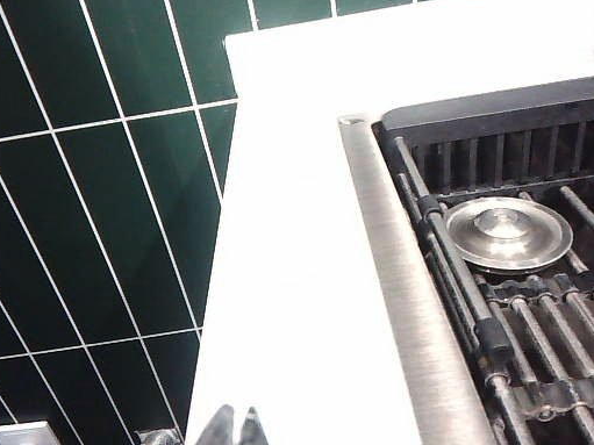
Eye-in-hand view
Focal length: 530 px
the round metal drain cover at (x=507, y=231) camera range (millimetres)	356
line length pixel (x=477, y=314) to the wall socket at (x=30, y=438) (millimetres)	808
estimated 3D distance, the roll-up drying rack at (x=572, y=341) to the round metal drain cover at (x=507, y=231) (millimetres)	87
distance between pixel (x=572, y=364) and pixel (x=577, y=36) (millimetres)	357
